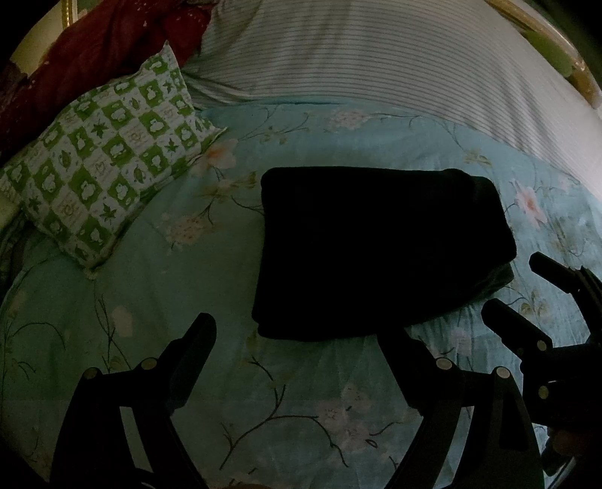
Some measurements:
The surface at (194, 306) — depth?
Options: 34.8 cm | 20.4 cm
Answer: 20.4 cm
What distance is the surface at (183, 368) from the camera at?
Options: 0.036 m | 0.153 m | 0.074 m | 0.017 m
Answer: 0.074 m
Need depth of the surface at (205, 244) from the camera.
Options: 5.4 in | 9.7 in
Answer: 9.7 in
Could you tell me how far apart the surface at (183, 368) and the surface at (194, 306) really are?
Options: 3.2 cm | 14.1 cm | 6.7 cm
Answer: 14.1 cm
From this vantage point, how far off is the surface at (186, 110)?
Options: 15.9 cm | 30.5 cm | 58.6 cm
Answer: 30.5 cm
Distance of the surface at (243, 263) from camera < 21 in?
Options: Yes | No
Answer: Yes
